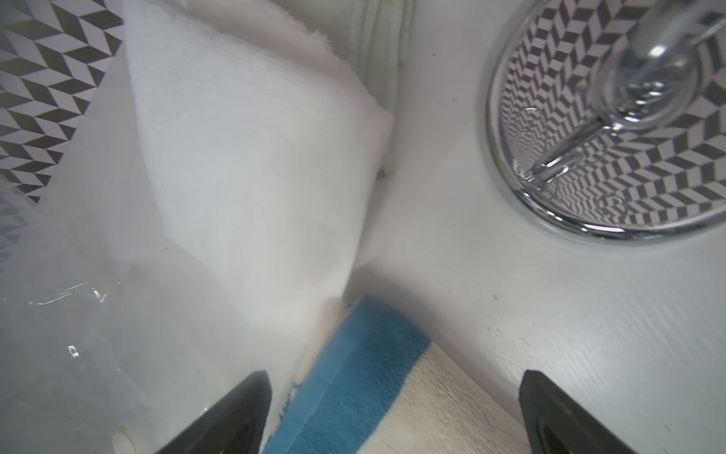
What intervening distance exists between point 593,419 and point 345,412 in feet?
0.424

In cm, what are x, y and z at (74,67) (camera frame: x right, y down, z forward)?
(-35.5, -18.4, 31.2)

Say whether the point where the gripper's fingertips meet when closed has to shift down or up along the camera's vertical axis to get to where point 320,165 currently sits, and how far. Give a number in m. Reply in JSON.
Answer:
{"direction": "up", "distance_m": 0.082}

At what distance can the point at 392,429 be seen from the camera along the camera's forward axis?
0.168 metres

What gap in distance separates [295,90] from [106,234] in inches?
14.08

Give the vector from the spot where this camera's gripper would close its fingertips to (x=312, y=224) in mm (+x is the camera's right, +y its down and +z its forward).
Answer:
(-35, -53, 57)

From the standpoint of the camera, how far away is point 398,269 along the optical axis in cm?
18.0

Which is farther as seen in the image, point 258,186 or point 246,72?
point 258,186

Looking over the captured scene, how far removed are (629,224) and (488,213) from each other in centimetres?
6.6

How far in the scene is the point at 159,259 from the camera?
11.03 inches

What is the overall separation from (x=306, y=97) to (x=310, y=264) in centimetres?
9.3

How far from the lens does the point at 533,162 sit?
14.4 cm

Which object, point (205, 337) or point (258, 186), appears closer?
point (258, 186)

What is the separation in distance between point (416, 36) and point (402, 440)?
0.248 m

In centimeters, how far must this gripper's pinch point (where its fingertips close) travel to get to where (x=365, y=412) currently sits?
8.4

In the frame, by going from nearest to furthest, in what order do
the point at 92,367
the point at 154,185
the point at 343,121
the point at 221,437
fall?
the point at 221,437
the point at 343,121
the point at 154,185
the point at 92,367

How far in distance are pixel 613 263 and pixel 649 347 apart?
0.145 ft

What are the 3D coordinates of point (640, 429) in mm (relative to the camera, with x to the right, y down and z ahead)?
(149, 101, 136)

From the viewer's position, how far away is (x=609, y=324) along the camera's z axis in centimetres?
14.0

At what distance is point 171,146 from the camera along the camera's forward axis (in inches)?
6.43

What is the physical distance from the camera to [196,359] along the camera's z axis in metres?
0.263

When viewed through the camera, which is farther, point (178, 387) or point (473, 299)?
point (178, 387)

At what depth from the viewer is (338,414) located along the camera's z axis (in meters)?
0.156

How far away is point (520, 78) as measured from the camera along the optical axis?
144 mm

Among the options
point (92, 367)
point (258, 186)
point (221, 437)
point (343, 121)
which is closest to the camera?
point (221, 437)

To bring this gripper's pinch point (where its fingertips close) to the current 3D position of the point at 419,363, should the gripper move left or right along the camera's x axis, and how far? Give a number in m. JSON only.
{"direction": "right", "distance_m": 0.031}

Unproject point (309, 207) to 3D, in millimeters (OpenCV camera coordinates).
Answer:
(-31, -11, 146)
